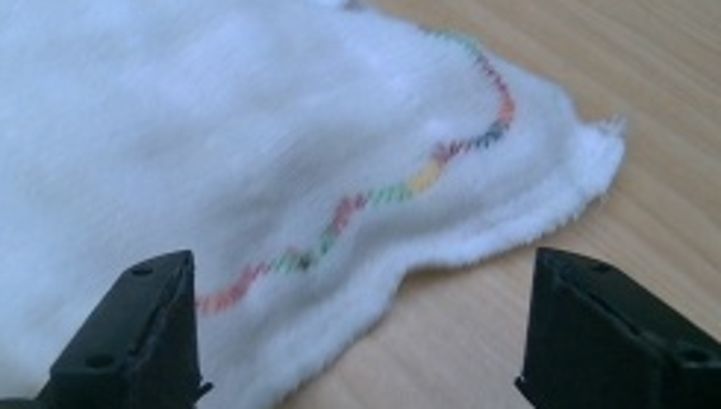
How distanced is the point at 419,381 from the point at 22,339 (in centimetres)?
8.6

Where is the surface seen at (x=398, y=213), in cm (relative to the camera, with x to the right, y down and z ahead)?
(0.9, 0.2, 16.1)

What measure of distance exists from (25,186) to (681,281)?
16.4cm

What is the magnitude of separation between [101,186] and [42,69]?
3.5 cm

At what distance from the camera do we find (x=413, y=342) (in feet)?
0.504

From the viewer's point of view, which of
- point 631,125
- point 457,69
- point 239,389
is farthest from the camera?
point 631,125

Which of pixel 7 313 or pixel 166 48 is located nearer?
pixel 7 313

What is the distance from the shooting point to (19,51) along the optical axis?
0.145 meters

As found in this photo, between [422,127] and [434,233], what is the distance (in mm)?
27

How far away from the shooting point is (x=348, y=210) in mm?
157

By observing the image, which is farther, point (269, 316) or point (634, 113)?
point (634, 113)

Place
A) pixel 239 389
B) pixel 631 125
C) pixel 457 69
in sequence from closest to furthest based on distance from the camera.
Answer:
1. pixel 239 389
2. pixel 457 69
3. pixel 631 125

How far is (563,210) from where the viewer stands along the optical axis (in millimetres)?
178

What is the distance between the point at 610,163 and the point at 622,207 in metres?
0.013

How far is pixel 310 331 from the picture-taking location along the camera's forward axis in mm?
151

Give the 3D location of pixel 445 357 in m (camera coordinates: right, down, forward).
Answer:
(0.020, 0.037, 0.153)

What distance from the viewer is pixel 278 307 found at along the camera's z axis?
146 mm

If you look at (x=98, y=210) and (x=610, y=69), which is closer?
(x=98, y=210)

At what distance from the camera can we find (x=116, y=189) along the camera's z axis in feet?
0.428

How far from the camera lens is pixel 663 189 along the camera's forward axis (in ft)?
0.627

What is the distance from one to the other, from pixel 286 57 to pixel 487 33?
85 millimetres

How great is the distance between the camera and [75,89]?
143mm

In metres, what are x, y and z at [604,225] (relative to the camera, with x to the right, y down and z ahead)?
(0.066, 0.006, 0.181)
